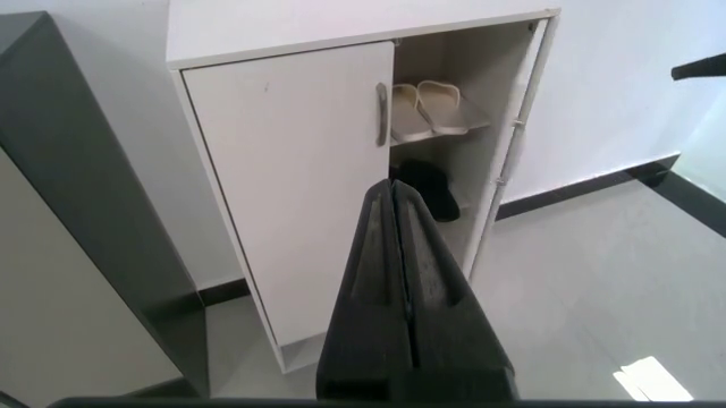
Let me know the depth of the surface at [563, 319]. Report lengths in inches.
about 37.1 in
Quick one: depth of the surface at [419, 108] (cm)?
about 63.6 cm
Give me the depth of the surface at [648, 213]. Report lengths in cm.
about 120.4 cm
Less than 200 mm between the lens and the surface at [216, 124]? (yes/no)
no
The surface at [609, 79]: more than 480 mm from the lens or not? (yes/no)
yes
